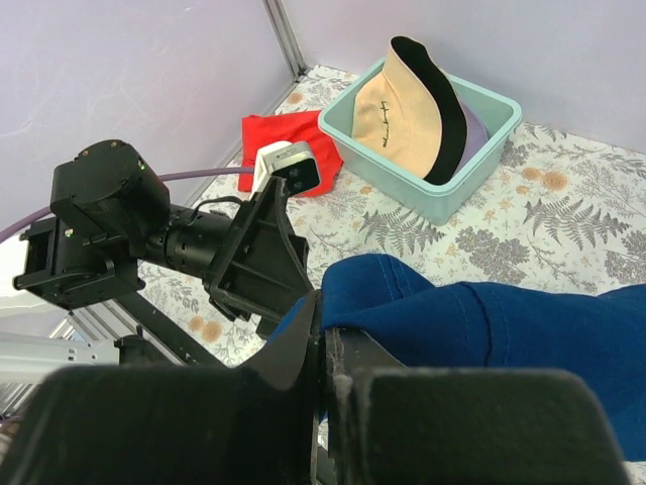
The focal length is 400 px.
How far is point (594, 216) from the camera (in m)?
0.652
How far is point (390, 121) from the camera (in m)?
0.763
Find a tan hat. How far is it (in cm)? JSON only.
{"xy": [409, 115], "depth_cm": 73.8}
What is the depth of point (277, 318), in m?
0.268
